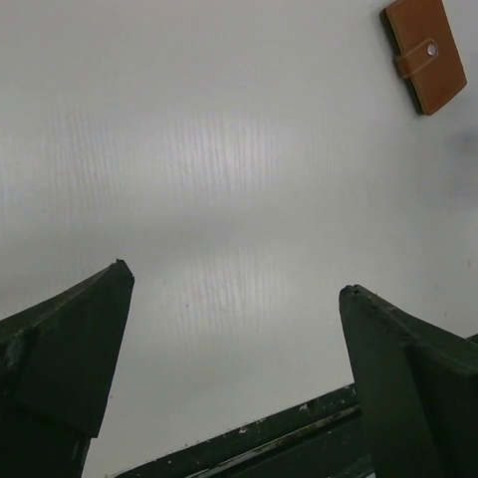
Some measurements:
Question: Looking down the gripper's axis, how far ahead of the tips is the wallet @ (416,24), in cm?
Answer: That'd be 29.0 cm.

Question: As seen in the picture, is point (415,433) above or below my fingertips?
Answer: Point (415,433) appears below the fingertips in the picture.

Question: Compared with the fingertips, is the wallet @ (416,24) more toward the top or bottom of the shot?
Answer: The wallet @ (416,24) is closer to the top edge than the fingertips.

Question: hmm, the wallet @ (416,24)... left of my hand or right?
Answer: It's right for the wallet @ (416,24).

